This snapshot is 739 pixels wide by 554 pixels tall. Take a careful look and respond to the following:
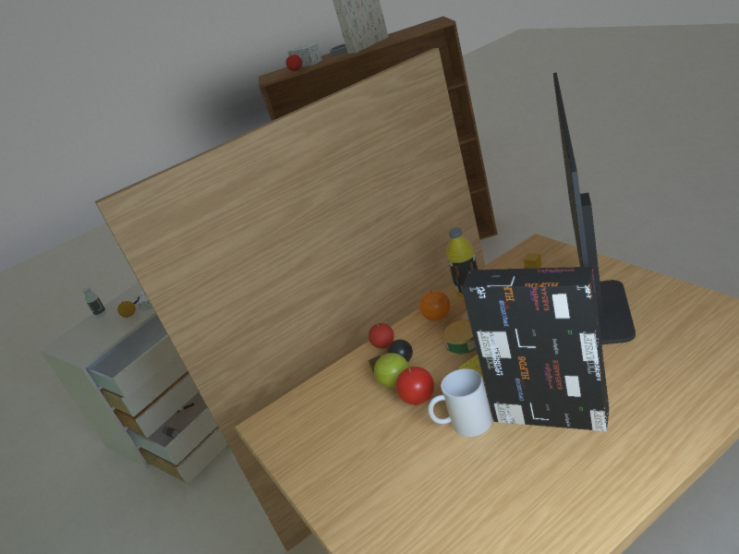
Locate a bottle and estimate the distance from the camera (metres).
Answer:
[460, 258], 1.499 metres

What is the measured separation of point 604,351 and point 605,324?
7.5 centimetres

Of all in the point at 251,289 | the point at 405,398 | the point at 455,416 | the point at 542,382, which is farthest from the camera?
the point at 251,289

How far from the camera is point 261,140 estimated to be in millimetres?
1503

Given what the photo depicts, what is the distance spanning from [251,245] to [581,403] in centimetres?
87.4

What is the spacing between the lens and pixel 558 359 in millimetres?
1043

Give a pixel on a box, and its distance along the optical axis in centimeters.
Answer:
[539, 345], 104.1 centimeters

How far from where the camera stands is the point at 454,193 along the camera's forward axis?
188.1cm

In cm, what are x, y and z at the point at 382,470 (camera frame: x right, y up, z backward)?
(2.5, -35.8, -116.1)

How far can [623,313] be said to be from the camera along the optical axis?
133.1 cm

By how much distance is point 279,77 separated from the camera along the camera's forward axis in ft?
9.027

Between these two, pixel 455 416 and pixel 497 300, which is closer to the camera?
pixel 497 300

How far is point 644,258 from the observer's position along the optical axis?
8.924 feet

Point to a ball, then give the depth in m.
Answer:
(401, 349), 1.373 m

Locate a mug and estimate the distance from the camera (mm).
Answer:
(466, 408), 1134 mm

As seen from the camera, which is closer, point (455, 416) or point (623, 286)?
point (455, 416)

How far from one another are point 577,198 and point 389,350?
0.584 m

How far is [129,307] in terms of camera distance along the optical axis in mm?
2396

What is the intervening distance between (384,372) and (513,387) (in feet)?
0.967

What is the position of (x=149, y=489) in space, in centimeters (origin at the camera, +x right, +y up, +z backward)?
(-82.5, -79.7, -234.9)

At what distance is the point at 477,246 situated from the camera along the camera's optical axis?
6.549 ft
